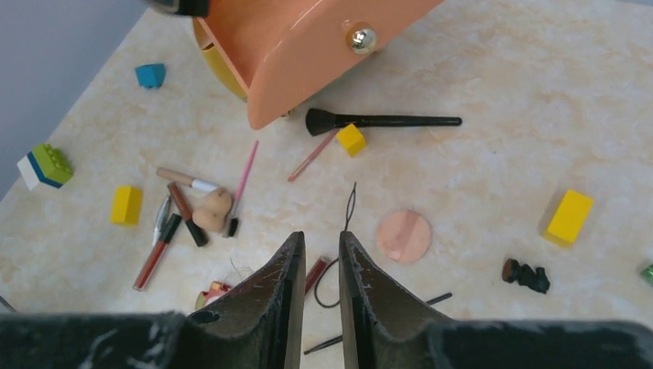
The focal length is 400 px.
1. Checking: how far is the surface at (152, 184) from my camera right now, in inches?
About 21.8 inches from the camera.
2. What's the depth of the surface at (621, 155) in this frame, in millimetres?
It's about 405 millimetres away.
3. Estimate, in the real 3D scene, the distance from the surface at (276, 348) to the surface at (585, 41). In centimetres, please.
About 54.3 centimetres.
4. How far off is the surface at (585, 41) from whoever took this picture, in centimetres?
About 46.0 centimetres.
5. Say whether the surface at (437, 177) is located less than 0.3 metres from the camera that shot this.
no
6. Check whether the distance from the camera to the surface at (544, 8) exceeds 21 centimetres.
yes
